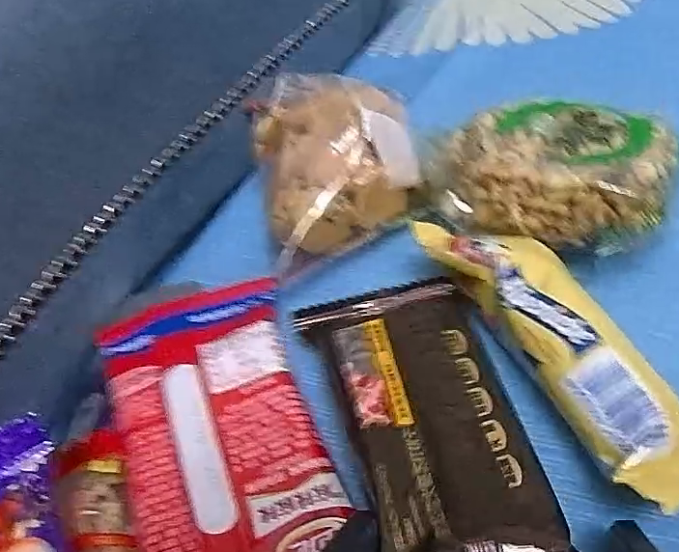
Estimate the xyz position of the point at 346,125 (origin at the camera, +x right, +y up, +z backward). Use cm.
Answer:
(0.1, 5.6, -26.6)

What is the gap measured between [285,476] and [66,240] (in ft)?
0.405

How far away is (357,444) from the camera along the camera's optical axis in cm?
18.2

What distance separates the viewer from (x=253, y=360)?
22.3 cm

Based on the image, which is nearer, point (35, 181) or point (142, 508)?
point (142, 508)

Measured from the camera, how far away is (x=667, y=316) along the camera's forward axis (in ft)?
0.710

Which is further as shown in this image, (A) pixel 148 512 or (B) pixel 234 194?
(B) pixel 234 194

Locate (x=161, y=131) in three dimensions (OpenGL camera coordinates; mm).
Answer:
(-75, 60, -290)

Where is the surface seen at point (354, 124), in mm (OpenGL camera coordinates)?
(4, 56, -265)

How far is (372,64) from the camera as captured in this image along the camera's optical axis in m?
0.405

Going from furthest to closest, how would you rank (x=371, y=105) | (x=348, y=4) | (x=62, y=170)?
(x=348, y=4)
(x=371, y=105)
(x=62, y=170)

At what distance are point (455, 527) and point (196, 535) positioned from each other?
2.99 inches

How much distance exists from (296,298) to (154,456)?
8.4 centimetres

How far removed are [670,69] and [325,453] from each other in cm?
27.3

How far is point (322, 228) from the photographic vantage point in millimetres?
258

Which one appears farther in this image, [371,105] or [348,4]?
[348,4]

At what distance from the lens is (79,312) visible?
0.259 m

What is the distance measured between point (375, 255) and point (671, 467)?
5.52 inches

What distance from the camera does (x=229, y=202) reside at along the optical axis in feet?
1.090

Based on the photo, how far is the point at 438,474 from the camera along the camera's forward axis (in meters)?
0.158

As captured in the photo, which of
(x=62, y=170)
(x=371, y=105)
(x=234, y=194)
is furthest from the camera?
(x=234, y=194)

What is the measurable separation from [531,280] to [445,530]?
0.088 m

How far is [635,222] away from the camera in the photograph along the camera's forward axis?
0.718ft
